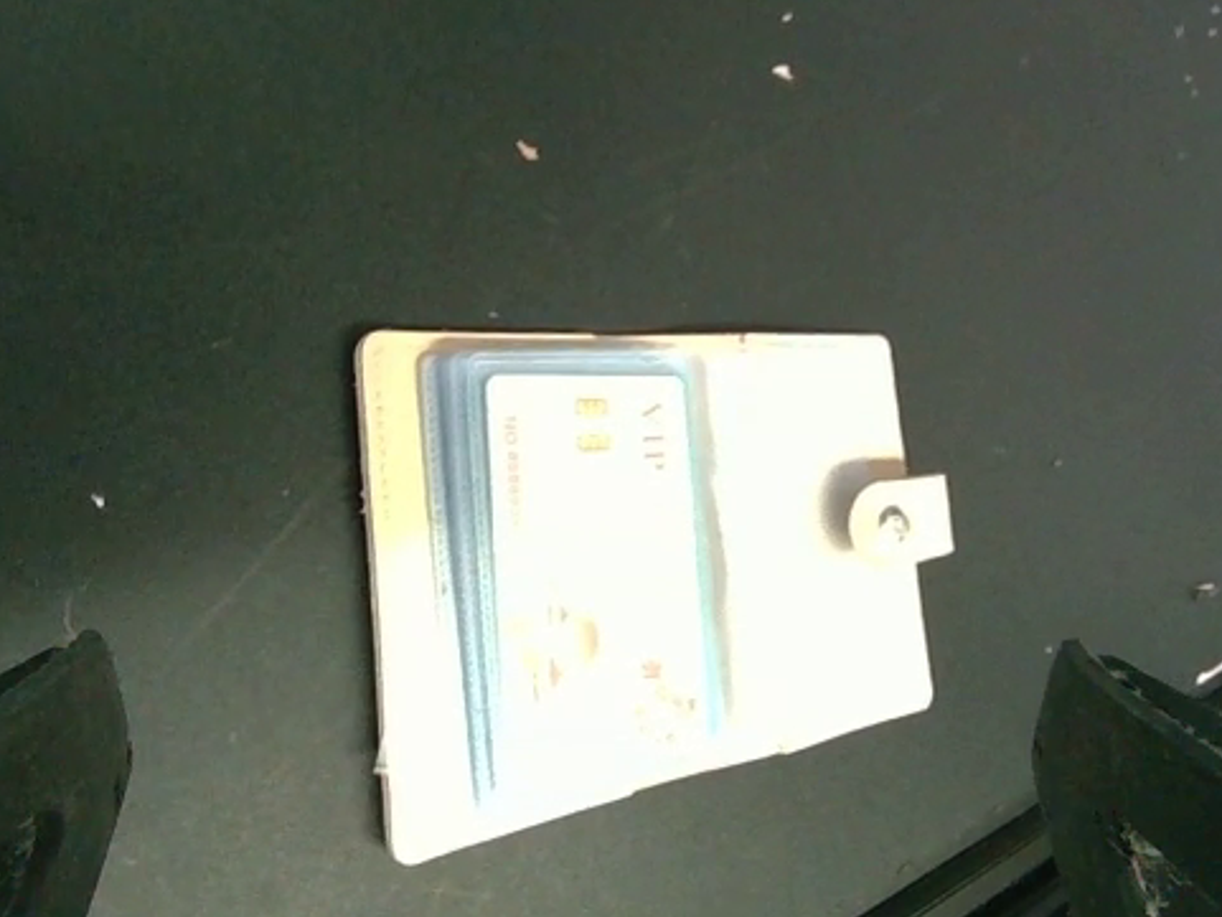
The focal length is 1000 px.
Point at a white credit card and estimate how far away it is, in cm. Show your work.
Location: (605, 600)
Endpoints: (595, 373), (608, 752)
Span in the image = √((608 − 595)² + (752 − 373)²) = 379 px
True span ≈ 8.1 cm
Distance = focal length × true span / span in the image = 1000 × 8.1 / 379 = 21.4 cm
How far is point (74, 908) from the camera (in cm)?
8.6
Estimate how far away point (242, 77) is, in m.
0.201
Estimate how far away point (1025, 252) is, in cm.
33.5
